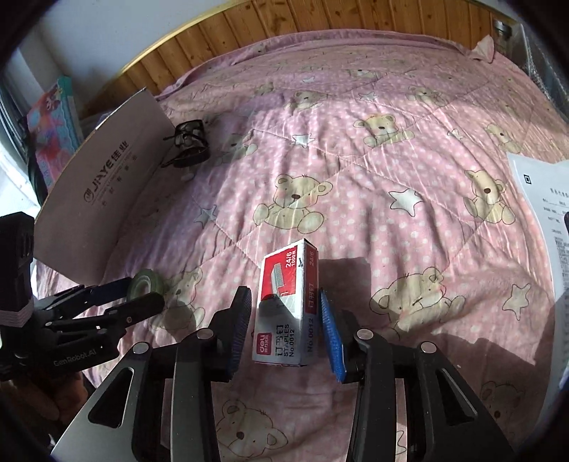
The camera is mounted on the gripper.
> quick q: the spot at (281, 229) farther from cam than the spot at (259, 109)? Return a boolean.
False
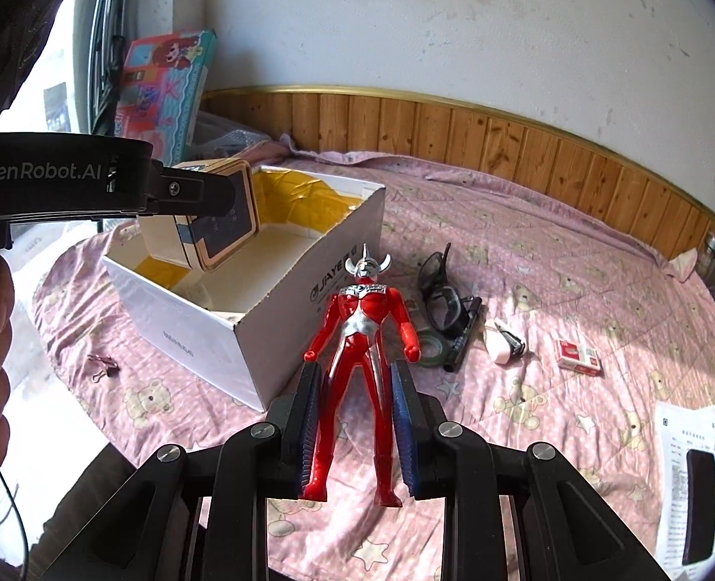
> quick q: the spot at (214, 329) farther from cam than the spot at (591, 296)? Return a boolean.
False
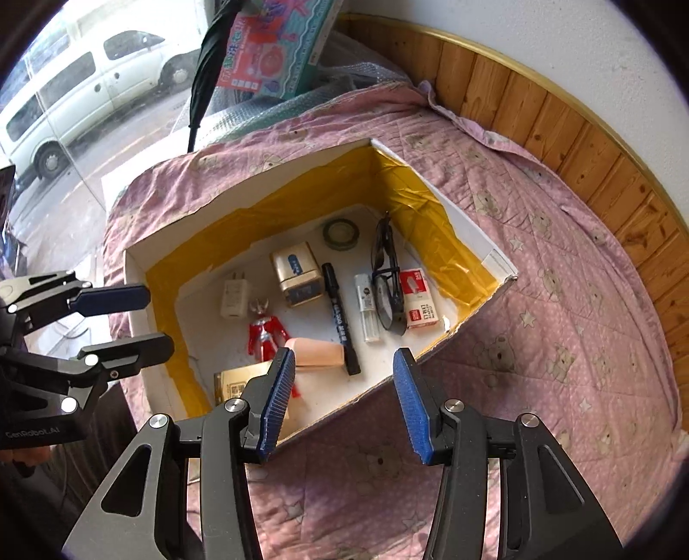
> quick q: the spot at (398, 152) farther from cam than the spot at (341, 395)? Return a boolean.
True
